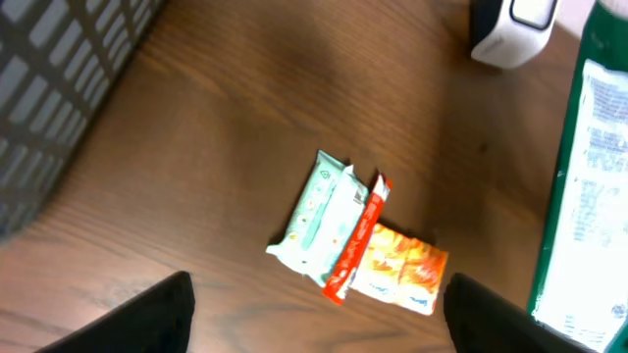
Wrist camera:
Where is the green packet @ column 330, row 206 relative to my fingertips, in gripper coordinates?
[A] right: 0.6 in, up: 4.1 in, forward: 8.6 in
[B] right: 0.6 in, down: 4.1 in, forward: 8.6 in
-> B
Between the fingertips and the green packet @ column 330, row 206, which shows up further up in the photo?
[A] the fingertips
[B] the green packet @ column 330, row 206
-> B
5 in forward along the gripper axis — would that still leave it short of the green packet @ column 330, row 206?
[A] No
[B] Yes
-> B
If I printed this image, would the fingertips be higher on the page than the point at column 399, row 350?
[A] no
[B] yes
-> B
